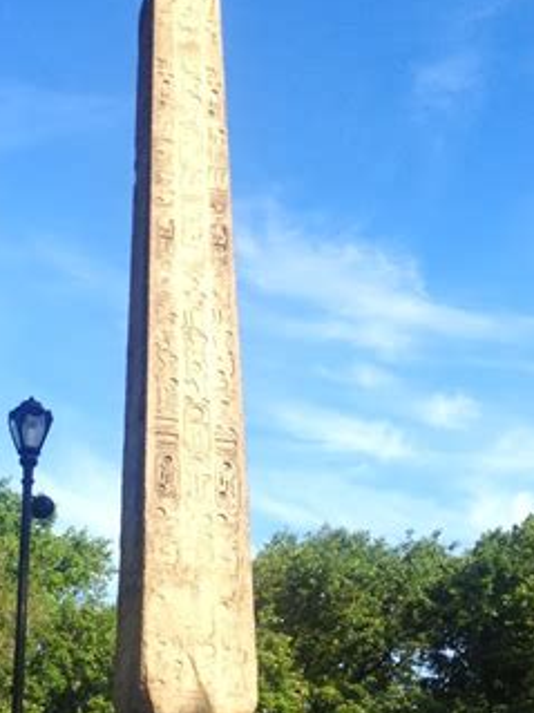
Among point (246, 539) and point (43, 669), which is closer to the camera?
point (246, 539)

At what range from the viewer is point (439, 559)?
35.3 meters

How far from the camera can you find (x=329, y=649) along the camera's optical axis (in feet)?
107

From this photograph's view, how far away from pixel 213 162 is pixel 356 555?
23807mm

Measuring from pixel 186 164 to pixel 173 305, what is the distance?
5.77 feet

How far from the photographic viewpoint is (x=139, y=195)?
42.8ft

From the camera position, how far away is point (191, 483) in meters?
11.6

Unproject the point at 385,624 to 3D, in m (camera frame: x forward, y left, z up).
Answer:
(33.27, -3.33, -7.55)

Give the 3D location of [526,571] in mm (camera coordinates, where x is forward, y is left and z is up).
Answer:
(30778, -6662, -5538)

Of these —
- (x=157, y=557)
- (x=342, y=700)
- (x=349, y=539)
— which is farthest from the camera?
(x=349, y=539)

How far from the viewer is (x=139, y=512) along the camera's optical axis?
1143 cm

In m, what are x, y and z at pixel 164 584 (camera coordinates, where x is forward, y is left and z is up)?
(11.10, 0.97, -2.16)

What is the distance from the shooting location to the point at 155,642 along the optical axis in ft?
35.8

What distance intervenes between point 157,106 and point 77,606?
24.7 metres

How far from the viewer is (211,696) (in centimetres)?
1100

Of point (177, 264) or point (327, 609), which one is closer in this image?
point (177, 264)

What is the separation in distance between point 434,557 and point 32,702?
13.0 m

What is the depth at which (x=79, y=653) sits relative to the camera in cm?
3060

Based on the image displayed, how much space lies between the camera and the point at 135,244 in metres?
13.0

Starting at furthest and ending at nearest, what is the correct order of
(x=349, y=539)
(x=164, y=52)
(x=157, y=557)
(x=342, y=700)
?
1. (x=349, y=539)
2. (x=342, y=700)
3. (x=164, y=52)
4. (x=157, y=557)

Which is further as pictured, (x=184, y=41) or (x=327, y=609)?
(x=327, y=609)

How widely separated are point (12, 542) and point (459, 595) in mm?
14185

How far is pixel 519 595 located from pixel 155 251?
20.3 metres
